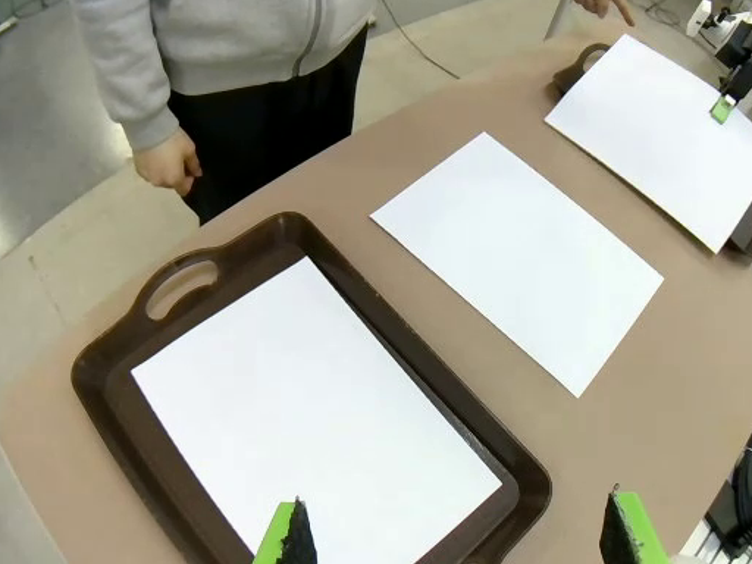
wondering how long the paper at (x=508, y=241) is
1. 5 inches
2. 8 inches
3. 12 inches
3. 12 inches
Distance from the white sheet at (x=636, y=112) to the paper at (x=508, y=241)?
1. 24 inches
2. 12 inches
2. 12 inches
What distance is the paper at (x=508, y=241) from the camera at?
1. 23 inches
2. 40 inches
1. 23 inches
